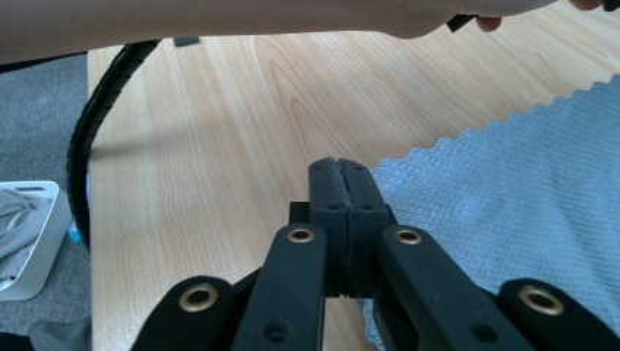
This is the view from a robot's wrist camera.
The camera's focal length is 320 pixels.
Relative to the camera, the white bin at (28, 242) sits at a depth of 79.9 centimeters.
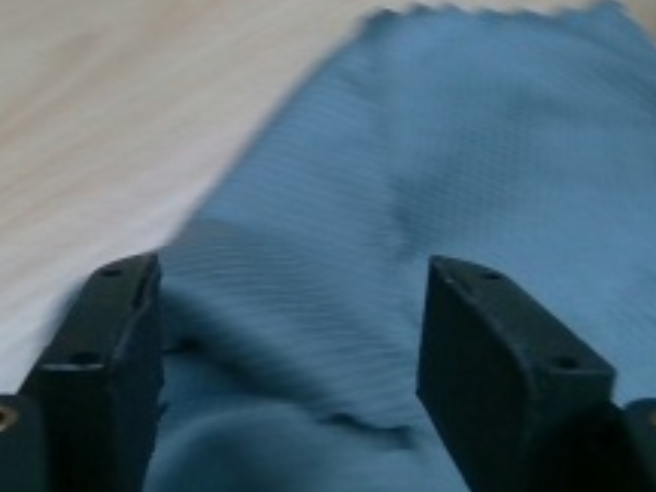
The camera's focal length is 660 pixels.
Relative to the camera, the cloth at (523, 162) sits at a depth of 20.3 centimeters.
